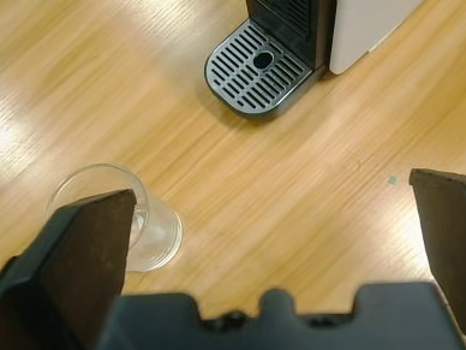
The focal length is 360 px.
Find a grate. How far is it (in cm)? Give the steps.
Location: (255, 72)
Opposite edges: (226, 102), (280, 43)
Apparent size = √((280 - 226)² + (102 - 43)²) = 80 px
True size ≈ 7.4 cm
Depth = focal length · true size / apparent size = 360 · 7.4 / 80 = 33.3 cm
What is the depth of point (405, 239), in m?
0.305
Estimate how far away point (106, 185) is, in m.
0.263
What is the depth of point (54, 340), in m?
0.081
